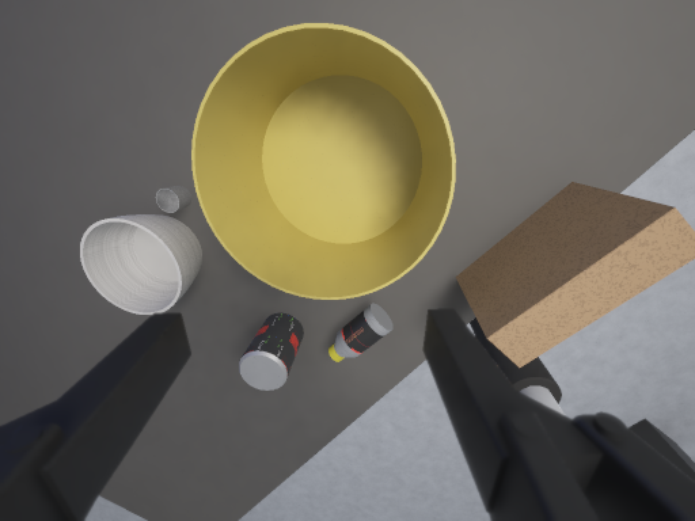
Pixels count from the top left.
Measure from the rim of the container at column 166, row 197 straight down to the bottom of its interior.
1.2 inches
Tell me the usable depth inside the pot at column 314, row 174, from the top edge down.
6.1 inches
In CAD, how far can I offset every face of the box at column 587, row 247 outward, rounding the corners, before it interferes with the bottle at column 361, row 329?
4.8 inches
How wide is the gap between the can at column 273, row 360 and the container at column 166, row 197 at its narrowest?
8.7 inches
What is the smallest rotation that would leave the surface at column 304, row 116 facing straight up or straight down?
0°
